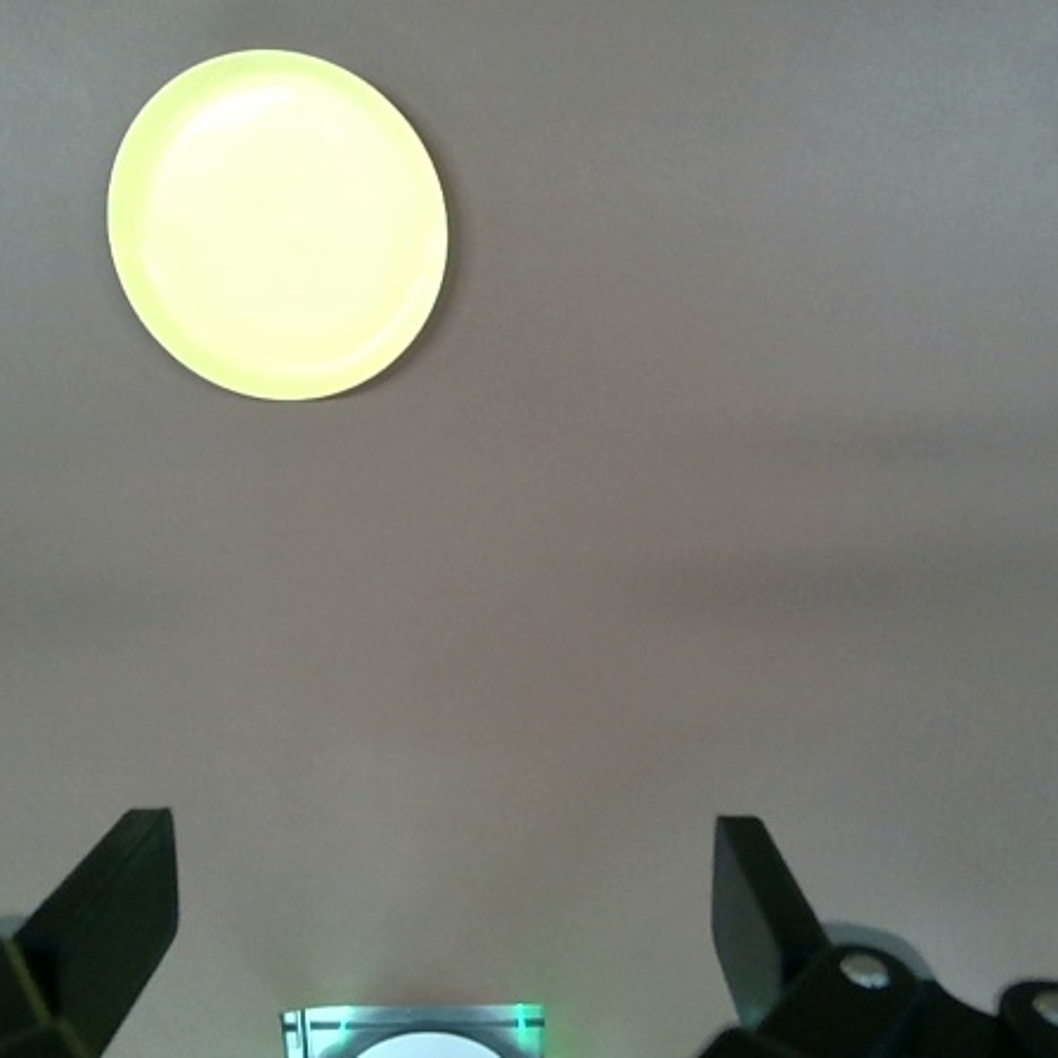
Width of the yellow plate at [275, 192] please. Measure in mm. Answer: ~184 millimeters
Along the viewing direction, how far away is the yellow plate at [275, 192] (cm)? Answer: ~50.6 centimeters
